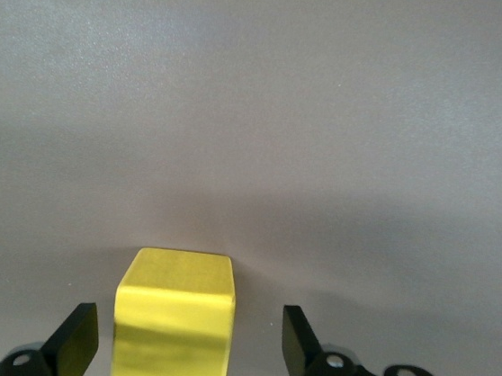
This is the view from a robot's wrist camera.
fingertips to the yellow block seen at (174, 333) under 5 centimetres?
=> Yep.
